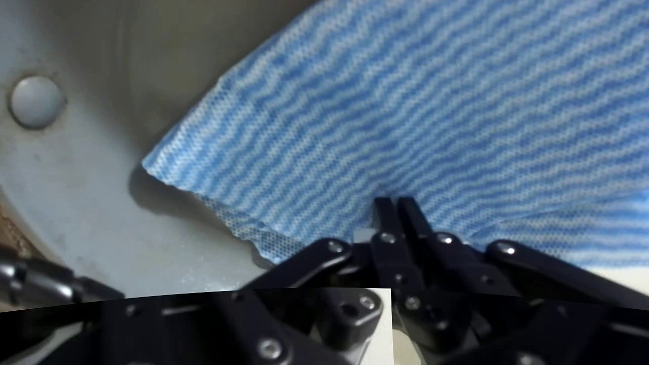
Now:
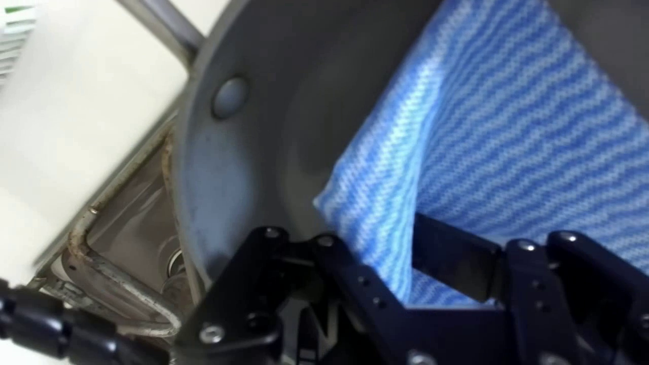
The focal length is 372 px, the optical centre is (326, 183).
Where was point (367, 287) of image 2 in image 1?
on the gripper
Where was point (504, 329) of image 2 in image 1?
on the gripper
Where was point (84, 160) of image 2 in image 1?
out of view
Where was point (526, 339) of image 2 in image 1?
on the gripper
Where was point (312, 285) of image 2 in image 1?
on the gripper
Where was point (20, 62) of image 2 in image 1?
out of view
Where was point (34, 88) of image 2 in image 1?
out of view
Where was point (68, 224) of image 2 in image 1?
out of view
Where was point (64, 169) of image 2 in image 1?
out of view
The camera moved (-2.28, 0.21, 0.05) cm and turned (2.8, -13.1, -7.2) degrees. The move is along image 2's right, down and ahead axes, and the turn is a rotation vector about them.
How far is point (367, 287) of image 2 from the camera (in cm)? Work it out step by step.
Same point in image 1: it moves with the camera, so can't triangulate
Estimated depth ≈ 9.4 cm
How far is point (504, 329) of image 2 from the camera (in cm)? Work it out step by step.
Same point in image 1: it moves with the camera, so can't triangulate
Estimated depth ≈ 8.2 cm
